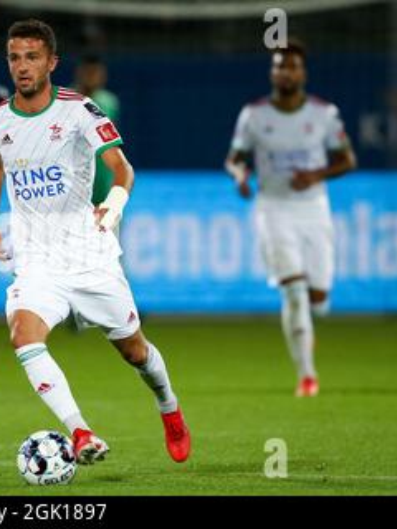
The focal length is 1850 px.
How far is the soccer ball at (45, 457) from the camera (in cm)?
787.5
